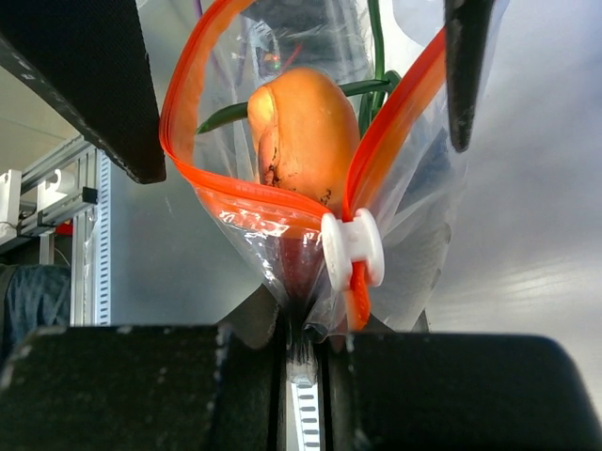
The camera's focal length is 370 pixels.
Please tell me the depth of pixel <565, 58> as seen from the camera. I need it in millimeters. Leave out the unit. 308
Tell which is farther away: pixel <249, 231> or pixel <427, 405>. pixel <249, 231>
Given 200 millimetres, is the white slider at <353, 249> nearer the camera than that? yes
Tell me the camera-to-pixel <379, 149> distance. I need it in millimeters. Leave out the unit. 102
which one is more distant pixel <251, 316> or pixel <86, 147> pixel <86, 147>
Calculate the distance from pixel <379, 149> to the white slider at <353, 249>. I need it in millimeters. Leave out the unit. 34
